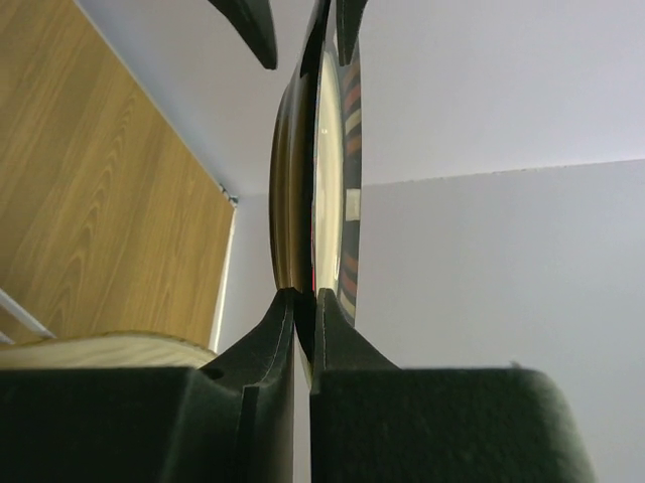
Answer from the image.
Q1. Is pixel (435,89) more than 44 inches from where the picture was taken?
A. Yes
B. No
A1. B

Q2. From this vantage point, how far off is pixel (137,332)?
A. 20.2 inches
B. 4.7 inches
C. 2.3 inches
D. 9.7 inches
A2. D

Q3. Q: distance between pixel (435,89) and pixel (546,91)?
A. 3.7 inches
B. 2.2 inches
C. 1.3 inches
D. 6.3 inches
A3. D

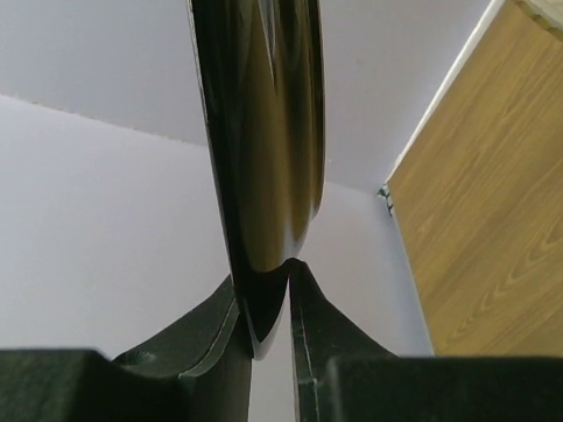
Q4. Is pixel (457,410) more than 3 inches from where the picture was taken?
A. No
B. Yes
A4. A

Q5. From this vantage point, how far off is pixel (386,246)?
A. 28.5 inches
B. 62.7 inches
A5. A

Q6. Q: distance between pixel (180,217) and pixel (110,156)?
A. 5.8 inches
B. 2.6 inches
A6. A

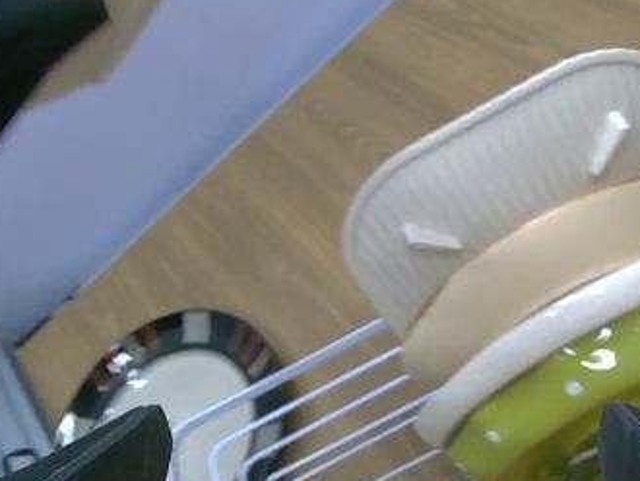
Q7. Is pixel (547,189) more than 20 inches from where the picture was taken?
A. No
B. Yes
A7. A

Q8. From this vantage point, how far off is pixel (123,97)?
A. 30.2 inches
B. 52.4 inches
A8. A

Q9. Q: distance between pixel (123,97) and pixel (70,268)?
A. 7.5 inches
B. 3.6 inches
A9. A

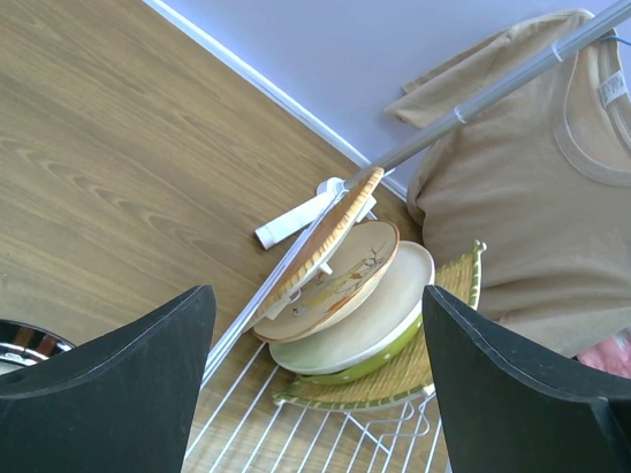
Q10. Is pixel (258,99) more than 60 inches from where the picture was taken?
A. Yes
B. No
A10. B

Q11. From this vantage point, how far off is pixel (8,137)?
A. 11.6 inches
B. 18.5 inches
A11. B

Q12. Q: distance between pixel (8,137) and pixel (617,373)?
A. 39.8 inches
B. 26.8 inches
A12. B

